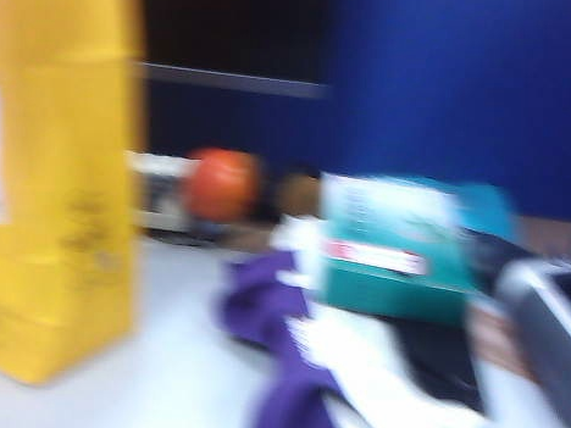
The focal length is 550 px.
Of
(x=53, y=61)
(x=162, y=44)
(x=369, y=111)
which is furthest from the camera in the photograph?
(x=369, y=111)

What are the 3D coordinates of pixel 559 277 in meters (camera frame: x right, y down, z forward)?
(0.190, 0.044, 0.382)

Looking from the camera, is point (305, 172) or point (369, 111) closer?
point (305, 172)

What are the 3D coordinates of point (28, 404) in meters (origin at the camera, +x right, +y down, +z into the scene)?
(-0.166, 0.123, 0.360)

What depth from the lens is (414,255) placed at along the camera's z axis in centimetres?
40.3

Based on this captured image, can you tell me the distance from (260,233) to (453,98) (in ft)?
0.964

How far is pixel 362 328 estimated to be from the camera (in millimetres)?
393

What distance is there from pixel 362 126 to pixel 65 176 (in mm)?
438

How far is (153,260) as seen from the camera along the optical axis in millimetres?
564

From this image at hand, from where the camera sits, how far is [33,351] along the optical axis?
0.368 m

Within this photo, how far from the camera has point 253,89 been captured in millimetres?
589

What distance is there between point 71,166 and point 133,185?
0.057m

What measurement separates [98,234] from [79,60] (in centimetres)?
11.6

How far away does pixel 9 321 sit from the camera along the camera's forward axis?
0.366 meters

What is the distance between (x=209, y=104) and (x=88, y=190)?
37.7cm

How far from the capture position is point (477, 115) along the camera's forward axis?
2.247ft

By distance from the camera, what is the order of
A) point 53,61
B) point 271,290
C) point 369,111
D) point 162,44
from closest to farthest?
point 53,61 < point 271,290 < point 162,44 < point 369,111

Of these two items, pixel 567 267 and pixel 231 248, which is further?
pixel 231 248

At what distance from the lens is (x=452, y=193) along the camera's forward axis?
68.8 centimetres

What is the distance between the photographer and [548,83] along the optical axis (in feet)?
2.165

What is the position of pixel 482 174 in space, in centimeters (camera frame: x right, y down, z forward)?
(25.4, -5.0, 71.5)

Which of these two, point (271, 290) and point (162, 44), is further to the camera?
point (162, 44)

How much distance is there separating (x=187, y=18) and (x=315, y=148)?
0.238 meters
